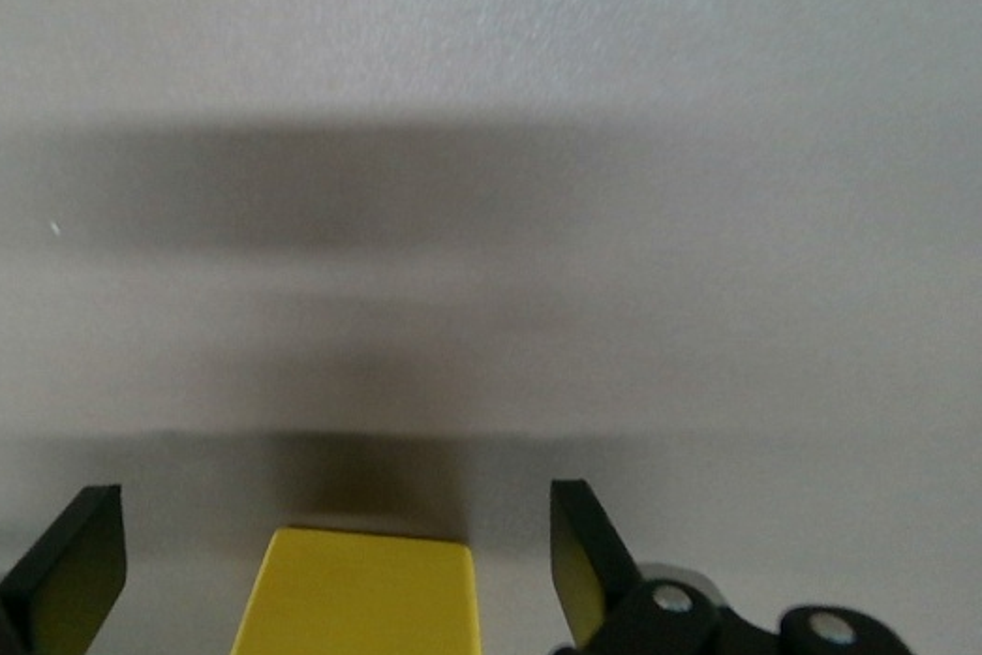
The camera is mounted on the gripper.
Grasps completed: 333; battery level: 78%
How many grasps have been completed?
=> 333 grasps have been completed.
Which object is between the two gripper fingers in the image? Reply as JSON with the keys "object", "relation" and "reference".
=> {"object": "yellow block", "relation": "between", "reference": "two black gripper fingers"}
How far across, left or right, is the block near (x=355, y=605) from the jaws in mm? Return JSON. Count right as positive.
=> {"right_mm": 4}
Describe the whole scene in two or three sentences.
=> A wrist or gripper camera looks at a plain, pale grey surface with soft, dark shadows across it. At the bottom, a yellow block sits between two black gripper fingers. The rest of the surface is almost empty.
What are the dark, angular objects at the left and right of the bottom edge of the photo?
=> They are the fingers of a gripper.
